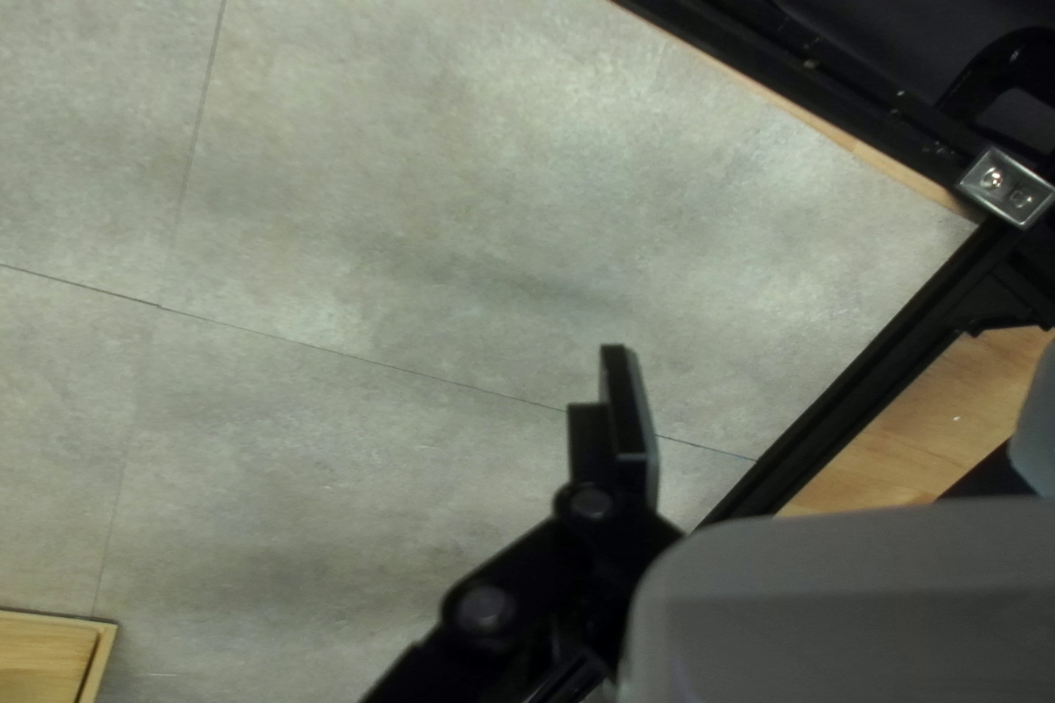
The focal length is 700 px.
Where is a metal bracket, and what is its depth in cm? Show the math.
Location: (1010, 189)
Opposite edges: (972, 165), (1042, 213)
Span in the image = √((1042 - 972)² + (213 - 165)²) = 85 px
True span ≈ 3.3 cm
Depth = focal length · true span / span in the image = 700 · 3.3 / 85 = 27.2 cm
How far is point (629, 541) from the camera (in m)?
0.10
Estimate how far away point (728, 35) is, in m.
0.23
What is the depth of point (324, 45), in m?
0.21
